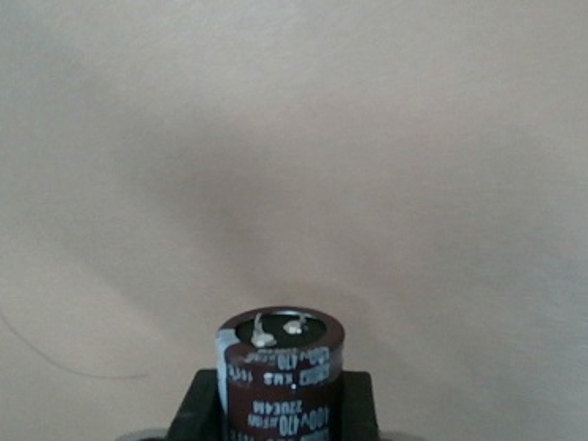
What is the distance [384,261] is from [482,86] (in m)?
0.06

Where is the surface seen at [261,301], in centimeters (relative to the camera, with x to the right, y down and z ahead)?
(-1.1, 2.6, 20.5)

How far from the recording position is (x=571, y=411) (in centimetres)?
20.6

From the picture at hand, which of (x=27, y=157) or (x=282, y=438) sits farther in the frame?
(x=27, y=157)

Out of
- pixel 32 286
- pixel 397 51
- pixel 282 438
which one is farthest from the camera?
pixel 32 286

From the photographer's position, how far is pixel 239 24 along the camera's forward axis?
18.7 cm

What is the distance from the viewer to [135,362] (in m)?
0.21

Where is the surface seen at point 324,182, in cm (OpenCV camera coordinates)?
(1.0, -1.2, 19.6)

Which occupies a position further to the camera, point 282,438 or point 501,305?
point 501,305

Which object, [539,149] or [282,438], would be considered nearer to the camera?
[282,438]

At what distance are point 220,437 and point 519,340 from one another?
0.11m

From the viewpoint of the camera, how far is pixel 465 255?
0.20m

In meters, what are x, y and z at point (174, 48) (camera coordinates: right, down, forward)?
(-0.037, -0.054, 0.190)

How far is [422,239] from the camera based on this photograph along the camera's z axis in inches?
7.78

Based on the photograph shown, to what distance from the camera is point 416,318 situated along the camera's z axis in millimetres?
203

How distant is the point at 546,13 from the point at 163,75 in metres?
0.12

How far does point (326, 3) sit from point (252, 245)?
0.262ft

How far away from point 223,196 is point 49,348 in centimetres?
8.0

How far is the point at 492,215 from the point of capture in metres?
0.20

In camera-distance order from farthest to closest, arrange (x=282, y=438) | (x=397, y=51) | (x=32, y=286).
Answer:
(x=32, y=286) → (x=397, y=51) → (x=282, y=438)

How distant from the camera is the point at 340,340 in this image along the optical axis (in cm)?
14.1

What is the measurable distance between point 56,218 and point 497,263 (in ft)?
0.47

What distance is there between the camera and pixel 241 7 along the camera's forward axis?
0.611ft
